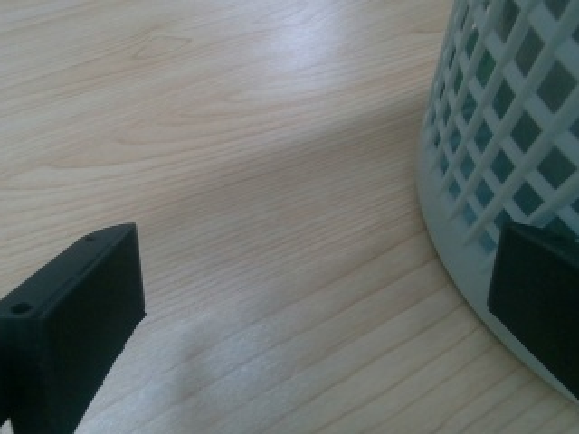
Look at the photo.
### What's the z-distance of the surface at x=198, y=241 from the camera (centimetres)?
15.0 cm

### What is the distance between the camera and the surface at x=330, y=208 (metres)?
0.160 m

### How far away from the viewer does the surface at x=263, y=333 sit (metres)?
0.134 m

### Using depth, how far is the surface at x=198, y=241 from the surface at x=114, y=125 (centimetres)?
7.2 cm

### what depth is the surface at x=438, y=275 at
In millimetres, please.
148 mm

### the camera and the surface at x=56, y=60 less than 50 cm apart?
yes

